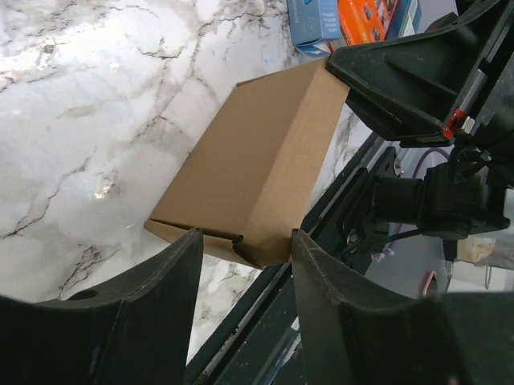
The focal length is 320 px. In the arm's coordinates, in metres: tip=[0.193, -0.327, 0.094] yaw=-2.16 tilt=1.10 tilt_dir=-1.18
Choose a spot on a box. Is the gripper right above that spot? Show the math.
Box: at (243, 186)
Where the gripper would land: (245, 235)
Gap right in the picture ≈ 0.010 m
Gap up in the picture ≈ 0.023 m
Picture right, in the arm's axes = (cos(yaw), sin(yaw)) = (cos(-2.16), sin(-2.16)) = (-0.556, -0.831)
Picture up, in the arm's axes = (-sin(yaw), cos(yaw)) = (0.831, -0.556)
Move = gap right × picture right + gap up × picture up = 0.010 × (-0.556, -0.831) + 0.023 × (0.831, -0.556) = (0.014, -0.021) m
Goal = tip + move = (0.193, -0.327) + (0.014, -0.021) = (0.207, -0.348) m
Length of the move = √(0.014² + (-0.021)²) = 0.025 m
Lined up (within 0.02 m)? 0.025 ≥ 0.02, so no
